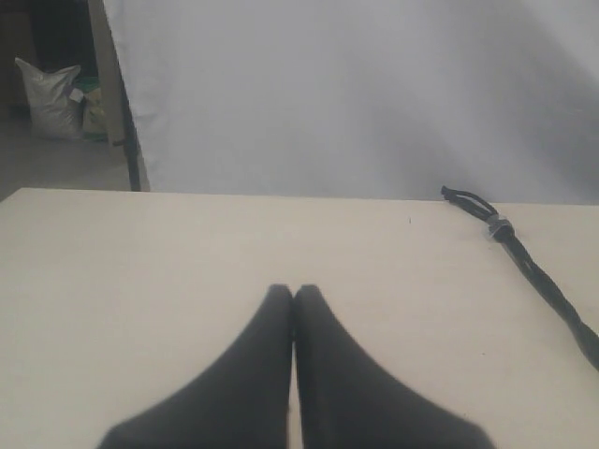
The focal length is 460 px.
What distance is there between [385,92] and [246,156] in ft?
0.83

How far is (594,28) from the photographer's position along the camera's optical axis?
64.9 cm

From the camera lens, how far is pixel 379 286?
18.40 inches

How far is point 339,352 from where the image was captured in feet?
0.27

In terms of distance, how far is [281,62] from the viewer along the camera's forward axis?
0.72m

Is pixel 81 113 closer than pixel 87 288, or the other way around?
pixel 87 288

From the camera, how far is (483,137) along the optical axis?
73.0 centimetres

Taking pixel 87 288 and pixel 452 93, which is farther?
pixel 452 93

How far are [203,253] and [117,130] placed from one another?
0.57 metres

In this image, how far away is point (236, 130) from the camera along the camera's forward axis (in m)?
0.77

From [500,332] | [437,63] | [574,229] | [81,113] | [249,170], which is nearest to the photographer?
[500,332]

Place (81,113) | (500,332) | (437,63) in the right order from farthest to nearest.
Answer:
(81,113), (437,63), (500,332)

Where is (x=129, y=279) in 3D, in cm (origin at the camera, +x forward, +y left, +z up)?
(46.4, 16.9, -7.6)

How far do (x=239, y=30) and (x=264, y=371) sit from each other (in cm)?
70.8

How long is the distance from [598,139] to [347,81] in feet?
1.30

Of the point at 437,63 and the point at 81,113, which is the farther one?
the point at 81,113

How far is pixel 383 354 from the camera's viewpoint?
38.6cm

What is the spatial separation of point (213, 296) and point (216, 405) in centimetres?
39.1

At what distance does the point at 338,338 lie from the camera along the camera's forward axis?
88mm

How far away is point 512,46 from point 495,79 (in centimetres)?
5.0

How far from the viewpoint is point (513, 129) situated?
0.72 metres

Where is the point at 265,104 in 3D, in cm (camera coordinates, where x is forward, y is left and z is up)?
(75.0, 5.3, 16.2)

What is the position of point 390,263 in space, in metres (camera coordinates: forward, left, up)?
(0.507, -0.102, -0.066)
